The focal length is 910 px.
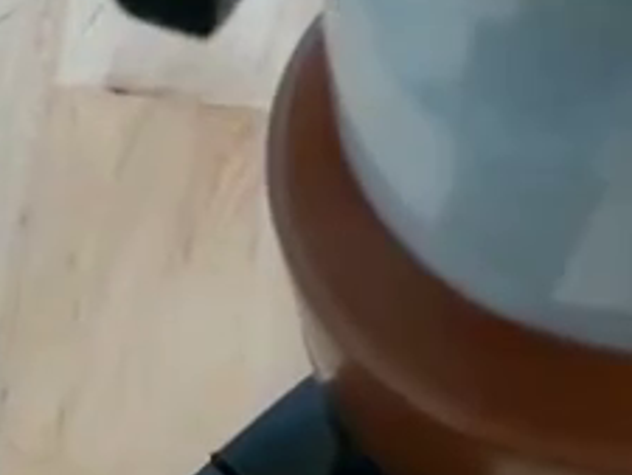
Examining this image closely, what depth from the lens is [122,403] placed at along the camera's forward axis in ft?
0.581

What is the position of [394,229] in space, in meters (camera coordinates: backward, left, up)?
(-0.062, -0.006, 0.001)

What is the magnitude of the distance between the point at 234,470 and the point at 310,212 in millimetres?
23

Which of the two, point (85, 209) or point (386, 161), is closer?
point (386, 161)

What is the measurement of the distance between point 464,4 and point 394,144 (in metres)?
0.013

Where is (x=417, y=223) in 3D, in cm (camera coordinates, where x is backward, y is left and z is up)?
(-6.0, -0.7, 0.1)

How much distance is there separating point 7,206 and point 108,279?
2.4 cm

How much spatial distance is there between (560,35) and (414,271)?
2.3 centimetres

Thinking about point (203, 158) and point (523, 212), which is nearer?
point (523, 212)

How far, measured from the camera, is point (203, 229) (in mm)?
185

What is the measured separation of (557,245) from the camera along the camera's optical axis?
0.174 ft

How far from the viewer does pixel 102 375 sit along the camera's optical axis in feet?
0.584

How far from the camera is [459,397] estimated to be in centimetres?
5.8

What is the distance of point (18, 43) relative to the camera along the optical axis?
19.1 centimetres

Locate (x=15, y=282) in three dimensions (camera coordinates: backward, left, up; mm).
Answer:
(-181, 56, -9)

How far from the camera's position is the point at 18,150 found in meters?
0.186

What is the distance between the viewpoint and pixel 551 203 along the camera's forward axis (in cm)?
5.1

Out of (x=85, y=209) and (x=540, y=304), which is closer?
(x=540, y=304)

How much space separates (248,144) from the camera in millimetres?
188
